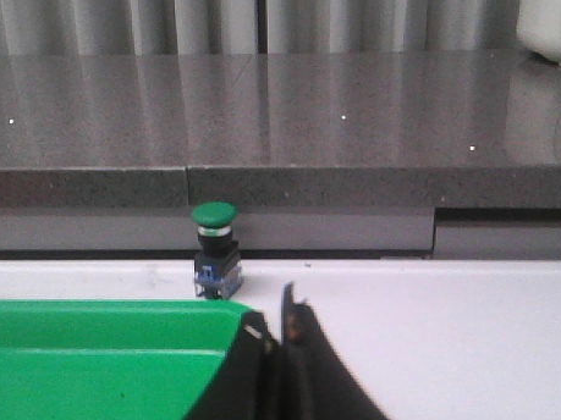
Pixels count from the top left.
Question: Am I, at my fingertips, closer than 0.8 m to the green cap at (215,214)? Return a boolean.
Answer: True

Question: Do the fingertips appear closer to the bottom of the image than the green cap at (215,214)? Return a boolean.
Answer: True

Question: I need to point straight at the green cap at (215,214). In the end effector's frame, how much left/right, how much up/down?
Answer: 0.048 m to the left and 0.120 m down

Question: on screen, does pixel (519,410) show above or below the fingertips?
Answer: Below

